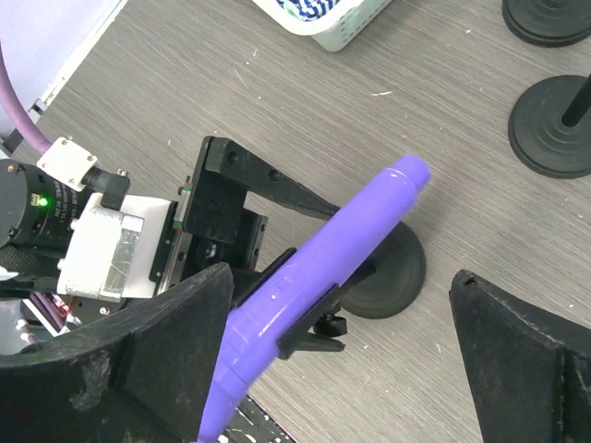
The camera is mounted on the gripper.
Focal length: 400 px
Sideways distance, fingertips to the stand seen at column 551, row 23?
My estimate is 22.6 cm right.
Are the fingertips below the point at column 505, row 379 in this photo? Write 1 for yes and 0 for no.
0.
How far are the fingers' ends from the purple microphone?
That's about 9.0 cm.
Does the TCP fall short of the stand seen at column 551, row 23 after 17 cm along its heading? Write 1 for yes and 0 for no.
1
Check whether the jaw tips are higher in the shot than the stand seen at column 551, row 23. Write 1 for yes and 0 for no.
0.
